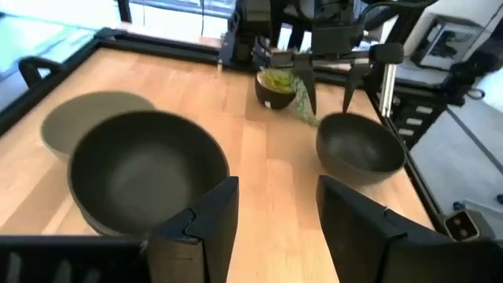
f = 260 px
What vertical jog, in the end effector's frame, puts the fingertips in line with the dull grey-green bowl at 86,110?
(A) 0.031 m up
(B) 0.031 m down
B
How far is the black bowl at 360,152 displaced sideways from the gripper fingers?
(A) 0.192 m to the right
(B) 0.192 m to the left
A
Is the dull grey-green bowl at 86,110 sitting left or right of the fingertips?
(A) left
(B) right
A
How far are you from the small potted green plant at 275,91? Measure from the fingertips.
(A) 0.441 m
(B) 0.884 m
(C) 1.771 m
A
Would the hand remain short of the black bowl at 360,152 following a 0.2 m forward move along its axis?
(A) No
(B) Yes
B
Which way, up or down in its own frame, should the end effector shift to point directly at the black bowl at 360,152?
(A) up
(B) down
B
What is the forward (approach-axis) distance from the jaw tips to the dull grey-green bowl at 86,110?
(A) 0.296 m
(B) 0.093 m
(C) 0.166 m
A
